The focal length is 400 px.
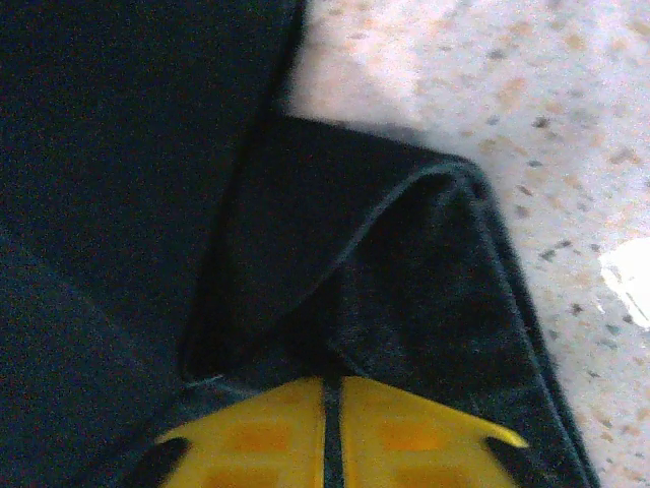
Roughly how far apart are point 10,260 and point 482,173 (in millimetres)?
144

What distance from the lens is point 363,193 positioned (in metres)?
0.063

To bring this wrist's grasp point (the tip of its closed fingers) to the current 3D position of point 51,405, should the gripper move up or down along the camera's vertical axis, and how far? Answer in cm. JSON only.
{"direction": "down", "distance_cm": 2.6}

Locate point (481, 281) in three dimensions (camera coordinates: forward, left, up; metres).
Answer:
(0.075, -0.029, -0.006)

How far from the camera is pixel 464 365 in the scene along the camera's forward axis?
83 millimetres

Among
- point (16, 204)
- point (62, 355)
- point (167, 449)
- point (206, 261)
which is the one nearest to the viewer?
point (167, 449)

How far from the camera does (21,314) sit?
137 mm

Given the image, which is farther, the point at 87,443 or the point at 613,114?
the point at 87,443

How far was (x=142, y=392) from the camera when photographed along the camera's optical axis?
128 millimetres

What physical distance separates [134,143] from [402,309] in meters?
0.066

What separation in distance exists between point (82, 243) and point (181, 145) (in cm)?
4.2

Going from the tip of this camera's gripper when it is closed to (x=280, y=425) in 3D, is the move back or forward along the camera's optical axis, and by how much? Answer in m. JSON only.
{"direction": "back", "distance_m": 0.024}

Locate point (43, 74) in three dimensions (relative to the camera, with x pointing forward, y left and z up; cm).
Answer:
(8.8, 6.4, 3.9)

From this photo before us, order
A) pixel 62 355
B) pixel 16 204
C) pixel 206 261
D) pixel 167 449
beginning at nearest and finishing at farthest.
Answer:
pixel 167 449 < pixel 206 261 < pixel 16 204 < pixel 62 355

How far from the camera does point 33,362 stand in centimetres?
14.5

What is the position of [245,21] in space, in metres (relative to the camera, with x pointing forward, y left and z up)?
(0.069, 0.014, 0.040)

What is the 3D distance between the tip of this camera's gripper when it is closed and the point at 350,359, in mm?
9

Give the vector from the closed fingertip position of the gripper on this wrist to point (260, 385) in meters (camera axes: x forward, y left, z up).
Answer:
(0.011, 0.019, -0.001)

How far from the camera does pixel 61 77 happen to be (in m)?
0.087

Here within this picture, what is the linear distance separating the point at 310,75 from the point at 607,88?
0.166 ft

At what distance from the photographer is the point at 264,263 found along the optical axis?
76 mm

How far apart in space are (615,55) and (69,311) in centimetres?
15.2

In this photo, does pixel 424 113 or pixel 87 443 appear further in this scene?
pixel 87 443

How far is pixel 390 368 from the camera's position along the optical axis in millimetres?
91

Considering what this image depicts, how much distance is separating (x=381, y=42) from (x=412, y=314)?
0.174 ft

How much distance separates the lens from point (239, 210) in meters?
0.076

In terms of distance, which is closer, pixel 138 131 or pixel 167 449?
pixel 167 449
